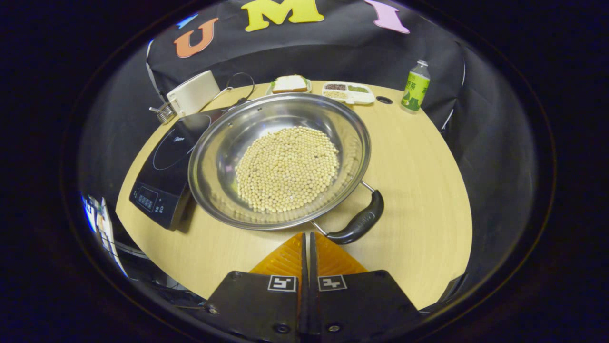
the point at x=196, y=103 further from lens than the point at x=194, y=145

yes

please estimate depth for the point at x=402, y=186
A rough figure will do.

It's 23 centimeters away.

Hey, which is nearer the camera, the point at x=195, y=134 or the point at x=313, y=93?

The point at x=195, y=134 is nearer the lens.

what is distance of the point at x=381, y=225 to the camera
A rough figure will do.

It's roughly 20 centimeters from the lens.

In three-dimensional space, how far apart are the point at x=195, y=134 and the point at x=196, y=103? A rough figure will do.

About 31 centimeters.

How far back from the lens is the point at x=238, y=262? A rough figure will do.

About 18 centimeters.

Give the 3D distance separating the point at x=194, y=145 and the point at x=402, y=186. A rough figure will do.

41 centimeters

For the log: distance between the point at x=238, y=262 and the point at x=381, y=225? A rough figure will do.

Around 22 centimeters, point to point.

